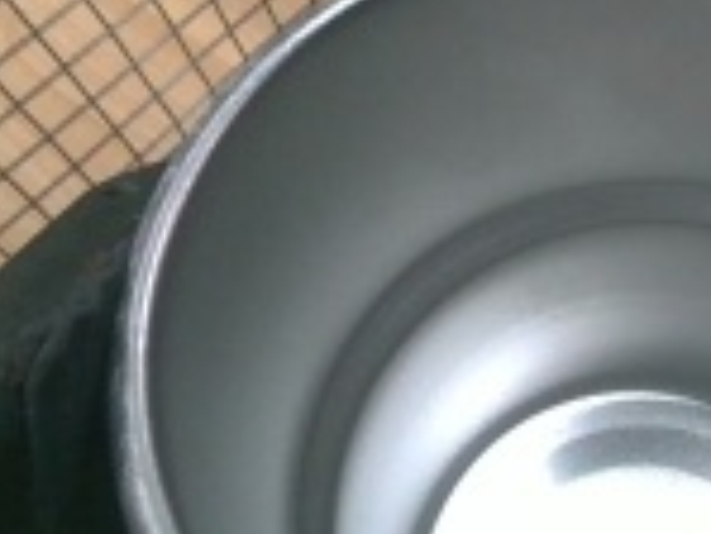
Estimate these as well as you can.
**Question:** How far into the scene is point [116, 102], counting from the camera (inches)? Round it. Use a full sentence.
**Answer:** The camera sees point [116, 102] at a depth of 12 inches.

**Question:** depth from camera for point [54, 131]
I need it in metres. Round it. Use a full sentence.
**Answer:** Point [54, 131] is at a depth of 0.28 metres.

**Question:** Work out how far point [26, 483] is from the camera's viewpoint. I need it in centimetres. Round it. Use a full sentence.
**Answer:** The distance from the camera to point [26, 483] is 7 centimetres.

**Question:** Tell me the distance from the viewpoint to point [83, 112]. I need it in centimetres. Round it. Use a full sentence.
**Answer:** The distance between the lens and point [83, 112] is 31 centimetres.

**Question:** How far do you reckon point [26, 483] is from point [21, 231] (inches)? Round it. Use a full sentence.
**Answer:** The actual distance between point [26, 483] and point [21, 231] is close to 9 inches.

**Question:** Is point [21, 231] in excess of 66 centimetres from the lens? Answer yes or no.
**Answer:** no

